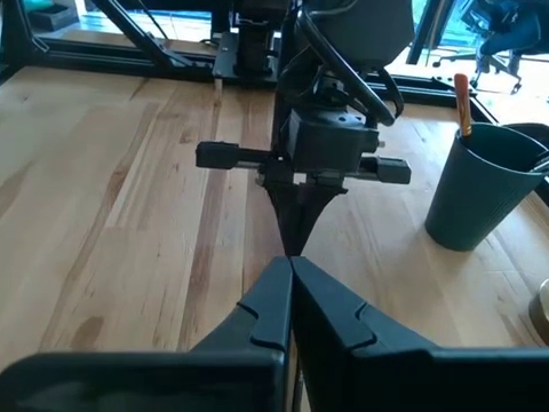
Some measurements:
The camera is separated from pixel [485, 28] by 289 centimetres.
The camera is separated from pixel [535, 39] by 267 centimetres.
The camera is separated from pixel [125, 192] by 38 centimetres.
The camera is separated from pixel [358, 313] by 7 centimetres.
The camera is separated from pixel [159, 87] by 57 centimetres.
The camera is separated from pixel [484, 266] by 37 centimetres.
